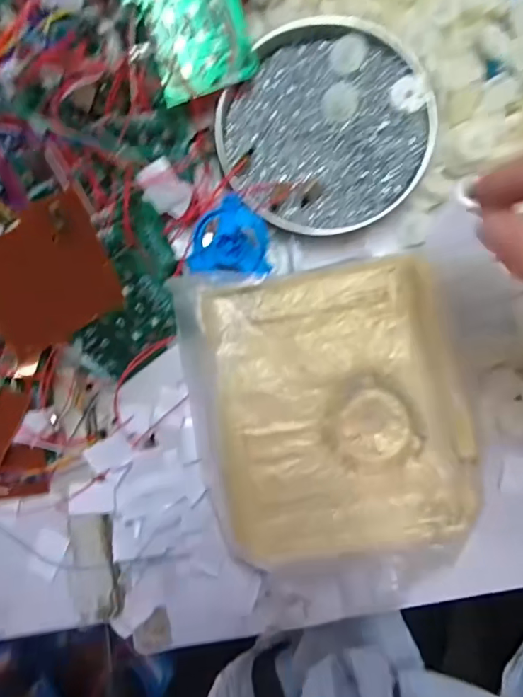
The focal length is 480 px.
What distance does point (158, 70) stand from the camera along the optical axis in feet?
0.97

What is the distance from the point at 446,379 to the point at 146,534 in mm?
220

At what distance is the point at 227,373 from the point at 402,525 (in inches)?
5.60

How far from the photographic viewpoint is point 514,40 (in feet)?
1.00

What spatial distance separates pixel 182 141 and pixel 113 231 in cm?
7.5

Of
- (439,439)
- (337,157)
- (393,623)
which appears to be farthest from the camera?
(393,623)

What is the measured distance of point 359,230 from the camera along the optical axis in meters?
0.33

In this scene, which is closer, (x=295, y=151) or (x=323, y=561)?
(x=323, y=561)

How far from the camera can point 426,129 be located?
30.9 centimetres

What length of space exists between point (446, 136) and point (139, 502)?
312mm

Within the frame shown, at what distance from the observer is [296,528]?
30.0 cm

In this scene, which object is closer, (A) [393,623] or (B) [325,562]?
(B) [325,562]

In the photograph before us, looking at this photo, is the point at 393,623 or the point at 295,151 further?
the point at 393,623

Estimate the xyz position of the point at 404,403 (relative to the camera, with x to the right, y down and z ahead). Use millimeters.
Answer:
(91, 35, 307)

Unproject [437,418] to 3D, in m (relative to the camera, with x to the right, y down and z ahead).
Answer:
(0.108, 0.043, 0.298)

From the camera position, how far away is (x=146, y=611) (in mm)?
324

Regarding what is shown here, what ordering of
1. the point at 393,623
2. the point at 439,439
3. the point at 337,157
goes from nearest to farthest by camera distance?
the point at 439,439
the point at 337,157
the point at 393,623

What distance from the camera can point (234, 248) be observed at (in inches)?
12.21

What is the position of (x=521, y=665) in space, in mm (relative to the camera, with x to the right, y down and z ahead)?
(186, 227, 346)

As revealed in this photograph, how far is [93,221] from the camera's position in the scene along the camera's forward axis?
278 millimetres

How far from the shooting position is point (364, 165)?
1.056ft

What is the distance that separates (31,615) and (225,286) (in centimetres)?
25.2

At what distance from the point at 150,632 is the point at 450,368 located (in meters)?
0.27
